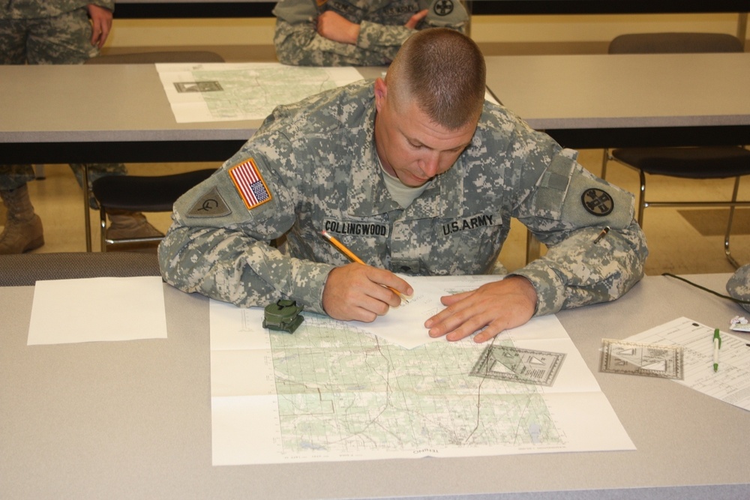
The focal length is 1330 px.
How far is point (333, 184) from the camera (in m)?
2.21
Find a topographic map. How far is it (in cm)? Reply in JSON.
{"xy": [397, 393], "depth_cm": 181.5}
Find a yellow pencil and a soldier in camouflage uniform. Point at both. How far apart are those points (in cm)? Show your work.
Yellow pencil: at (355, 258), depth: about 208.2 cm
Soldier in camouflage uniform: at (403, 205), depth: about 223.9 cm
Gap across the image: about 11.8 cm
Depth gap = 223.9 - 208.2 = 15.7 cm
Straight-line distance = sqrt(gap across the image^2 + depth gap^2) = sqrt(11.8^2 + 15.7^2) = 19.6 cm
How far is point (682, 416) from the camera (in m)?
1.80
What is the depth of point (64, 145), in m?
2.69
